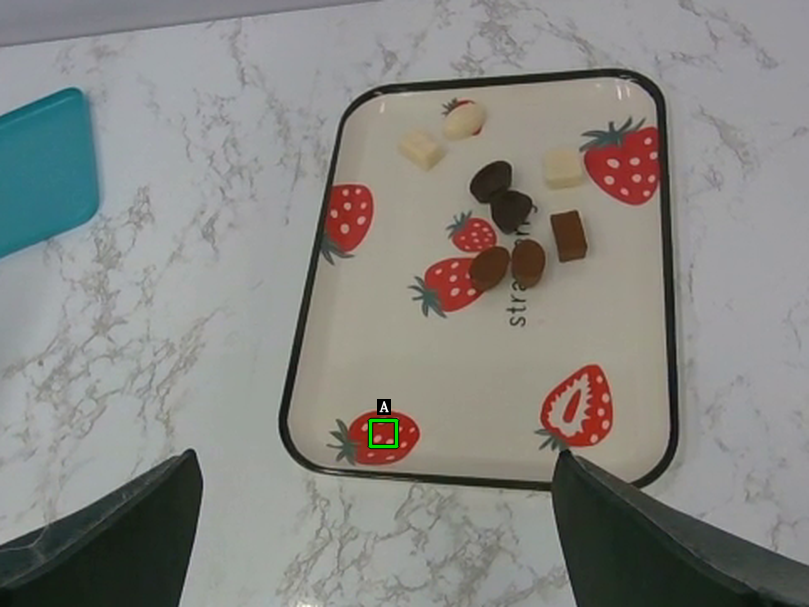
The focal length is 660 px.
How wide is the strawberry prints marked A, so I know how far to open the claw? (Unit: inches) Roughly 1.5 inches.
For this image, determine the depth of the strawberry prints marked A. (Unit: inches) Looks like 18.2 inches.
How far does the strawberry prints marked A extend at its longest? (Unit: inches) My estimate is 2.4 inches.
